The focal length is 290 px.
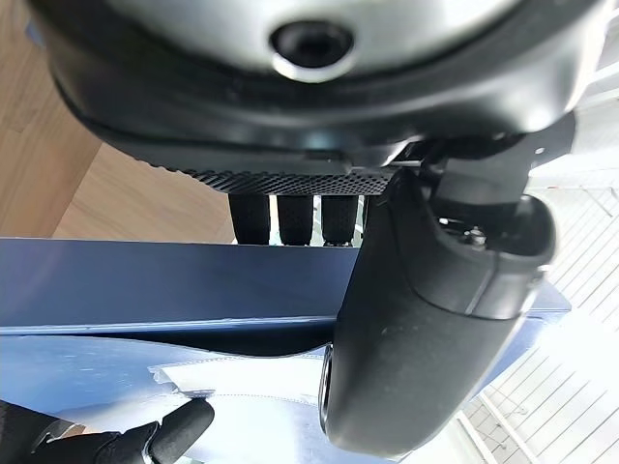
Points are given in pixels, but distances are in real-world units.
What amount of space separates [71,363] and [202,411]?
0.074 m

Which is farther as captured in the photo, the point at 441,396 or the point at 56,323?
the point at 56,323

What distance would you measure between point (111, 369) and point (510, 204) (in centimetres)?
15.1

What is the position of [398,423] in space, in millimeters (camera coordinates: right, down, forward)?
(21, 49, 81)

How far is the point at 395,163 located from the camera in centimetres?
6.4

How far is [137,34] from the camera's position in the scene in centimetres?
4.1

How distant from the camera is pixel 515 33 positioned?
40 mm

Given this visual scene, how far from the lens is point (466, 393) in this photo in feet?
0.238

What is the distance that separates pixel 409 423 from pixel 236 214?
0.100 m

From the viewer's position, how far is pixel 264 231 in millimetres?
142

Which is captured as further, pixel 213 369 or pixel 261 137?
pixel 213 369

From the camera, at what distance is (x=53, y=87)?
0.461 metres

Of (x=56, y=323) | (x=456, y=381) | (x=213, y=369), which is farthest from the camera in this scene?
(x=213, y=369)

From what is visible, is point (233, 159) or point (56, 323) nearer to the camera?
point (233, 159)

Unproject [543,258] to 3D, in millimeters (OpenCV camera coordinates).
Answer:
(40, 3, 54)

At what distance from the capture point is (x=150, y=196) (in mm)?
613

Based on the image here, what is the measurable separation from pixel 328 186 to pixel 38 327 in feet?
0.336

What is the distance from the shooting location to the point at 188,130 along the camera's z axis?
53mm

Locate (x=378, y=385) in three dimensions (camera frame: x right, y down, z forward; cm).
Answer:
(1.4, 3.6, 7.5)

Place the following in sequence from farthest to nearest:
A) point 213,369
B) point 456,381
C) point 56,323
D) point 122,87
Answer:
1. point 213,369
2. point 56,323
3. point 456,381
4. point 122,87

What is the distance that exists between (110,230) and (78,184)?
0.106 metres

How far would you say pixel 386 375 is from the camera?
0.236 feet

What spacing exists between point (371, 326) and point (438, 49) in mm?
55
